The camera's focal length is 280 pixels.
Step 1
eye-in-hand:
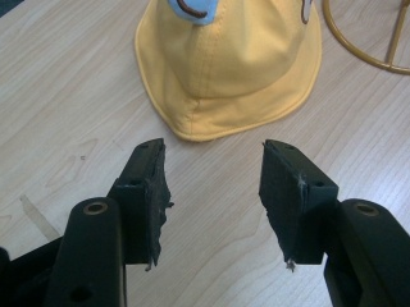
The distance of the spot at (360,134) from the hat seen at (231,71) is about 5.6 inches.
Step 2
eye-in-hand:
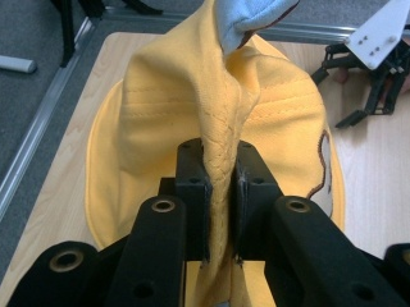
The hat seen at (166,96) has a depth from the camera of 5.1 inches.
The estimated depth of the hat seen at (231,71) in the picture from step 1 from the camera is 7.9 inches.
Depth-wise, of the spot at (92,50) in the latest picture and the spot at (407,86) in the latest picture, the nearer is the spot at (407,86) in the latest picture.
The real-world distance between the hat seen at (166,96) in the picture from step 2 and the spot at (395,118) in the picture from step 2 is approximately 17.4 inches.
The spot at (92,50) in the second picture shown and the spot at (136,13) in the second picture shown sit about 12.3 inches from each other.
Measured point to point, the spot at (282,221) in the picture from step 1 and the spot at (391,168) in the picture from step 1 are 8.3 inches apart.
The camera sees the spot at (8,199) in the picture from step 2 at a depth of 43.9 inches.
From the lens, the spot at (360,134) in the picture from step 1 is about 10.2 inches away.
